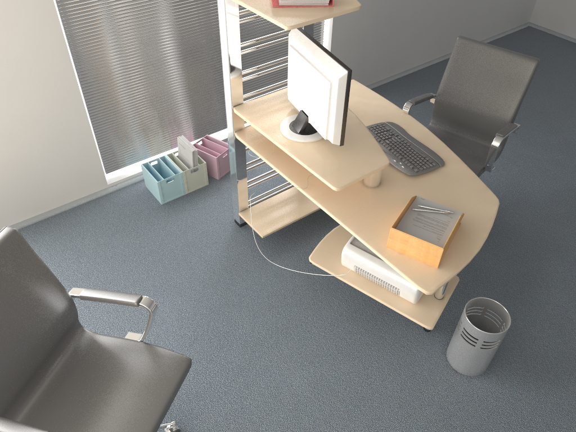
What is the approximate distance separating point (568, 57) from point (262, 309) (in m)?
4.46

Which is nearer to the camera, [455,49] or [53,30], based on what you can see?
[53,30]

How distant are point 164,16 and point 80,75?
0.63 meters

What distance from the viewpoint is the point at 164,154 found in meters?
3.72

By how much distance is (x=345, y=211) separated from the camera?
228 centimetres

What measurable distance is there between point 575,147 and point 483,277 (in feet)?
5.79

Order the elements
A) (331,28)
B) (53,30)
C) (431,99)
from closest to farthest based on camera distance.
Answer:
1. (53,30)
2. (431,99)
3. (331,28)

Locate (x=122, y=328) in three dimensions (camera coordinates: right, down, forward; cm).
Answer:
(-88, 60, 266)

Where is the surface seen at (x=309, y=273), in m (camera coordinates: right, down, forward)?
(0.13, 0.34, 2.97)

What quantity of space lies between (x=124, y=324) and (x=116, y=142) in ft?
4.37

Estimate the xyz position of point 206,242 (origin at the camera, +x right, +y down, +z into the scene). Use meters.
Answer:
(-0.51, 0.17, 3.14)

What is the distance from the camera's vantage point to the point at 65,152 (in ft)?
10.3

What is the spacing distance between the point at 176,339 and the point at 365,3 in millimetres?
2993

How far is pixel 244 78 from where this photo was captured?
2.62 metres

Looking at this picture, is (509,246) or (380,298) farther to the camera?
(509,246)

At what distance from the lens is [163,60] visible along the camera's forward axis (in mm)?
3271

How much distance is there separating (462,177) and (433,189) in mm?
189

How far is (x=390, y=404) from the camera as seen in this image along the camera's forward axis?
2371mm

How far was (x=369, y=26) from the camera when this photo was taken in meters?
4.19

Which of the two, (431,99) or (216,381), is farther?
(431,99)

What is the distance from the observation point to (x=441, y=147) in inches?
105

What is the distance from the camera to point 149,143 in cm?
356

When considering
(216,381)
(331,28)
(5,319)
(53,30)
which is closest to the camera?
(5,319)
